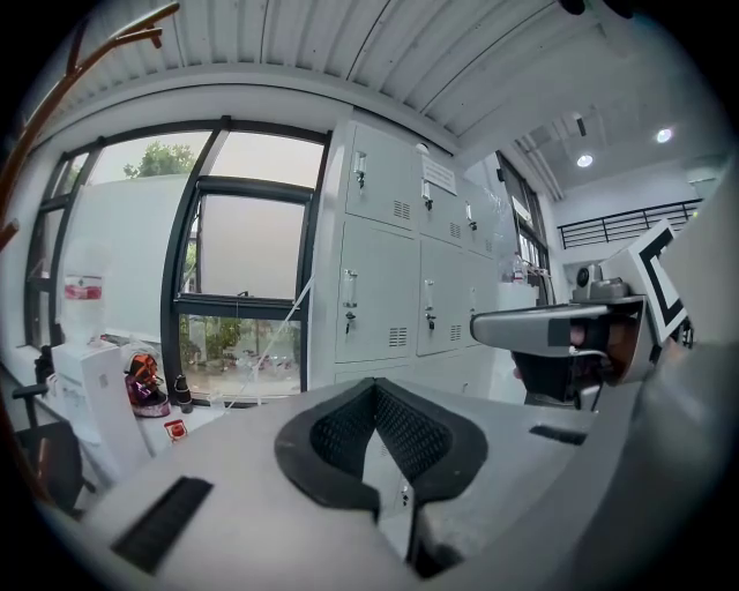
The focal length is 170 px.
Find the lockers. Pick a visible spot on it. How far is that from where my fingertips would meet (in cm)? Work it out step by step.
Where the fingertips would meet: at (382, 373), depth: about 11.0 cm
Lockers: at (381, 266), depth: about 54.7 cm
Ahead = object depth - fingertip depth = 54.7 - 11.0 = 43.7 cm
Right of the fingertips: about 2.6 cm
Down from the fingertips: about -14.1 cm
Straight-line distance = sqrt(ahead^2 + right^2 + down^2) = sqrt(43.7^2 + 2.6^2 + (-14.1)^2) = 46.0 cm
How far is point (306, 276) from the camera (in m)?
1.103
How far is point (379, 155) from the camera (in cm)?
56.5
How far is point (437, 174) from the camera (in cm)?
68.9
